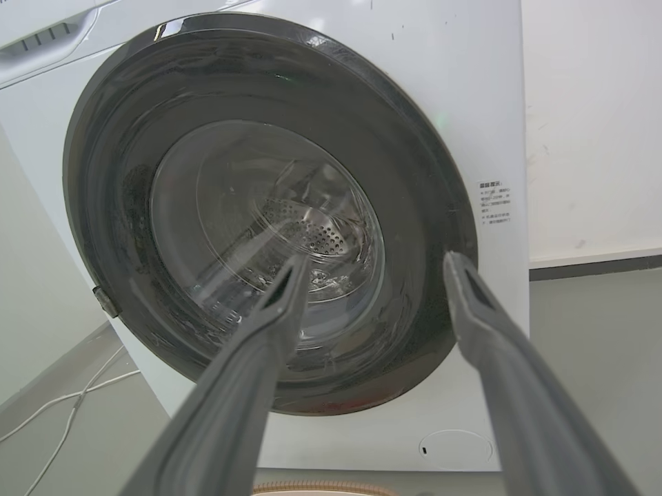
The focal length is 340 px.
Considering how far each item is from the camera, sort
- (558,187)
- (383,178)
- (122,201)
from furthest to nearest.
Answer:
1. (558,187)
2. (122,201)
3. (383,178)

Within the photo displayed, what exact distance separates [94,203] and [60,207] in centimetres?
9.7

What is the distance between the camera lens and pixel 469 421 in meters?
0.49

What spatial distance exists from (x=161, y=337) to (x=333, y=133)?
39.1cm

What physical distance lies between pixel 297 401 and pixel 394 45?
0.47 metres

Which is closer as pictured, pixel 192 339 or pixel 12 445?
pixel 192 339

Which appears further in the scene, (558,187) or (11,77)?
(558,187)

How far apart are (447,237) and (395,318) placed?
0.435 ft

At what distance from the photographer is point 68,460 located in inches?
35.02

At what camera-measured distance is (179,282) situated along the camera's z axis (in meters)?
0.50

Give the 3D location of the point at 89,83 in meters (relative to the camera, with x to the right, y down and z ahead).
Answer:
(-0.255, -0.174, 0.382)

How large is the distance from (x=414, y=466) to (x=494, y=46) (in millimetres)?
628

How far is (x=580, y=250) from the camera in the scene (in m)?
0.88

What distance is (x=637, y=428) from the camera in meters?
0.53

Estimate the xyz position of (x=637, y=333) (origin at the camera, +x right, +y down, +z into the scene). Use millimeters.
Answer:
(704, 199, 697)

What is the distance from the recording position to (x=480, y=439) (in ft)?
1.66

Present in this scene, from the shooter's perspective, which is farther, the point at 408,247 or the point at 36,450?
the point at 36,450

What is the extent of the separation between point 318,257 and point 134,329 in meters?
0.28

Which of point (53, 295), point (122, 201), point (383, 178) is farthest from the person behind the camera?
point (53, 295)

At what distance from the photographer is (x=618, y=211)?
0.81m

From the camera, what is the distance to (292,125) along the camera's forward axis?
340mm

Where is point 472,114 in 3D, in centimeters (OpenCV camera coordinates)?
(13.3, -12.7, 31.0)

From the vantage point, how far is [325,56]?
11.20 inches
